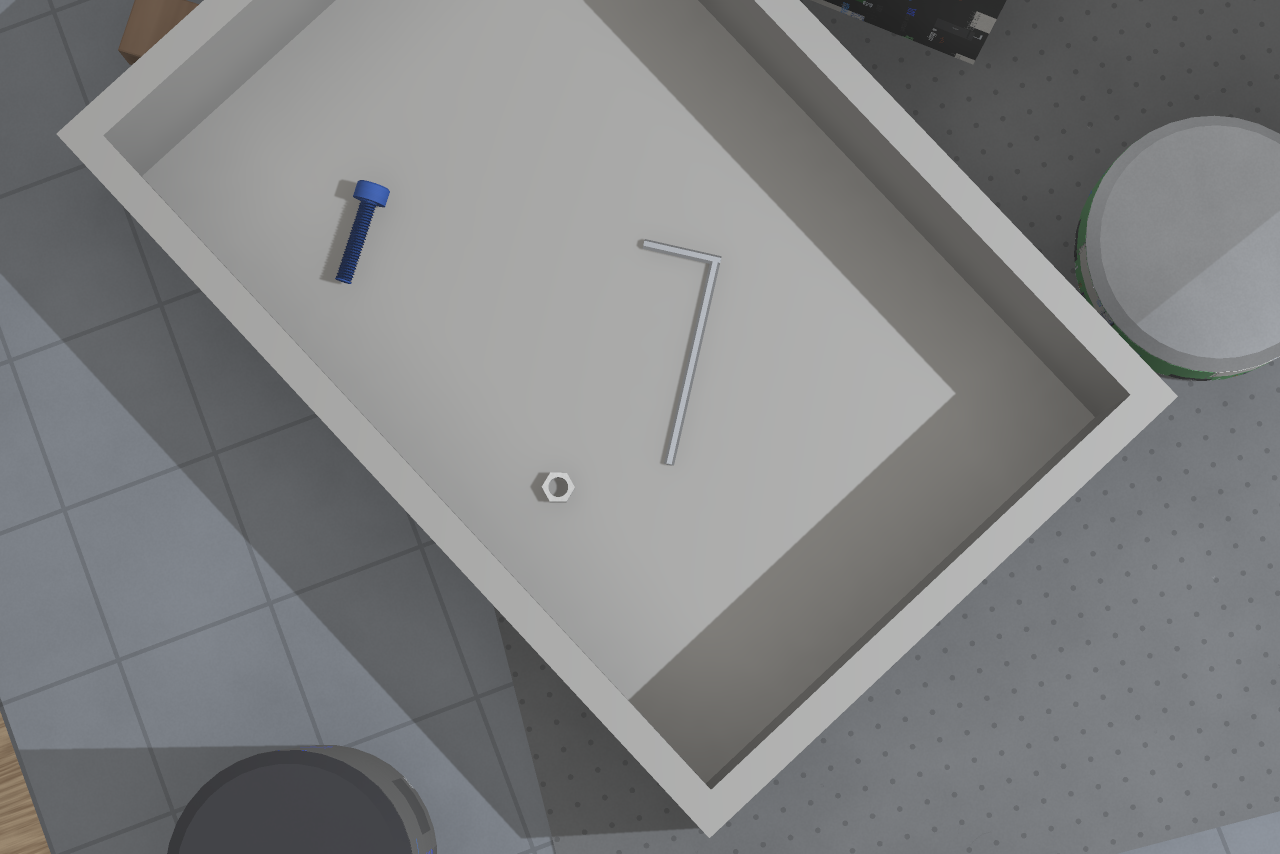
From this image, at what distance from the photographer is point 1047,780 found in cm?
98.0

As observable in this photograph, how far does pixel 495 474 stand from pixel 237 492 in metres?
0.087

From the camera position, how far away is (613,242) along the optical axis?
99.4cm

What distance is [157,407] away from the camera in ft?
3.257

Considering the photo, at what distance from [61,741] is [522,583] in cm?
16.3

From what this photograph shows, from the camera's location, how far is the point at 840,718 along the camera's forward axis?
38.65 inches

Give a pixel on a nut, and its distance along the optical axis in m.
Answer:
(552,478), 0.981 m

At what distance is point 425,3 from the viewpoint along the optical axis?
1.001m

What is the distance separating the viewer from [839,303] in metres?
0.992

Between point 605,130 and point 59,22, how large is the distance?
0.190 metres

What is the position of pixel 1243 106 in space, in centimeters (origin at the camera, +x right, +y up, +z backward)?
(20.5, 10.9, -100.1)

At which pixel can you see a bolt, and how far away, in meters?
(361, 225), 0.986 meters

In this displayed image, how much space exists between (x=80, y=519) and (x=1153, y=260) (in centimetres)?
36.7

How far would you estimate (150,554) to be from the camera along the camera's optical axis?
98.8 cm

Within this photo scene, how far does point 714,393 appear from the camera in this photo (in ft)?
3.245

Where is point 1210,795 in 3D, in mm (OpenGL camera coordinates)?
(190, -123, -979)
